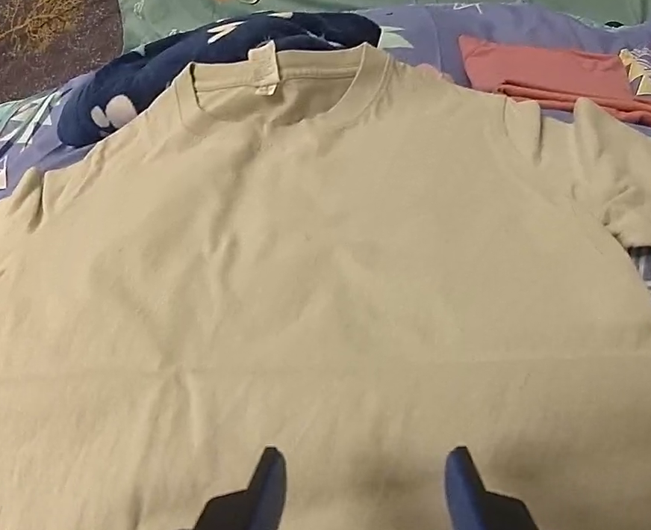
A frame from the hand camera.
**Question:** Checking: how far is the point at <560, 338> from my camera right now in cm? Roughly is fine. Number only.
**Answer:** 18

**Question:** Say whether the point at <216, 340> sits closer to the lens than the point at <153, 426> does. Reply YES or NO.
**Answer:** NO

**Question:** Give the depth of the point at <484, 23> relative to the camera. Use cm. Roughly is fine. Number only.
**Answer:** 64

